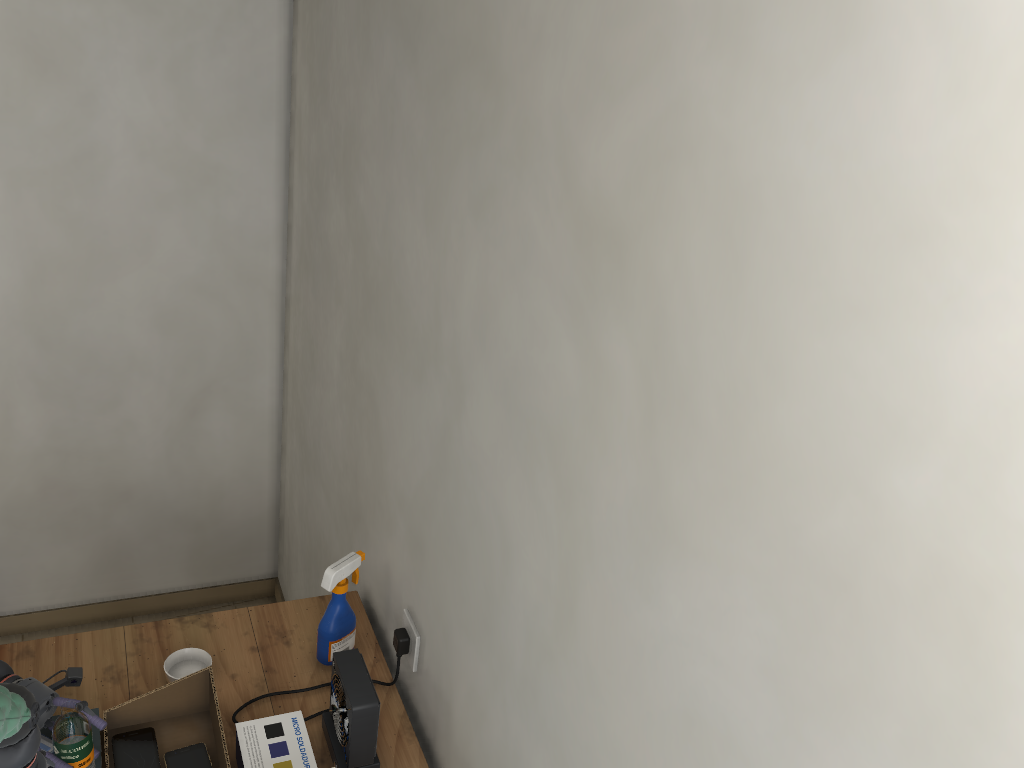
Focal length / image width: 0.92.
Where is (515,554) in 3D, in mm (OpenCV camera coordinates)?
(5, 233, 1299)

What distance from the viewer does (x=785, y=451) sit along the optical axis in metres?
0.774

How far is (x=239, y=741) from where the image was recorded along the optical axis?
1.570 metres

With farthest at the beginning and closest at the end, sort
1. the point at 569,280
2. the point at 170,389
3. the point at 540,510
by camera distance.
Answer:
the point at 170,389 > the point at 540,510 > the point at 569,280

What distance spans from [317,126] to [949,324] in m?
1.847

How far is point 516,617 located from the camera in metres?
1.310

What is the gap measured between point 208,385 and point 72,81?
886 mm

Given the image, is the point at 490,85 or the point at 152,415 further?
the point at 152,415

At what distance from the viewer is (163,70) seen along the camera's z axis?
2324 millimetres

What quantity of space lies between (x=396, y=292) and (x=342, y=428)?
1.813 feet

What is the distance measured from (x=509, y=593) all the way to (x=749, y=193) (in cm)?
72.7

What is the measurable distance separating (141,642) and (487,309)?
1.056 metres

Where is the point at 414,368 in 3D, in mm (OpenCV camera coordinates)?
(-170, -27, 1658)

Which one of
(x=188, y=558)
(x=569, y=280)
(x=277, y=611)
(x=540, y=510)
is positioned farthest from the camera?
(x=188, y=558)

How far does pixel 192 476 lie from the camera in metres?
2.852

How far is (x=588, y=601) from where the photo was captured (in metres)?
1.109

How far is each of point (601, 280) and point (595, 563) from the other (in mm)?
323

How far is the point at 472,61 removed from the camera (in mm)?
1329

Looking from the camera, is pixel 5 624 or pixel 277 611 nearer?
pixel 277 611

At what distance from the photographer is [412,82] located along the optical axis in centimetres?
157.1

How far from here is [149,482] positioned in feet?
9.205

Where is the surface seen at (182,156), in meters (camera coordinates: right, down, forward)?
(-0.844, -0.583, 2.431)

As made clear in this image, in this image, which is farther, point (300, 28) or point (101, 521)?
point (101, 521)
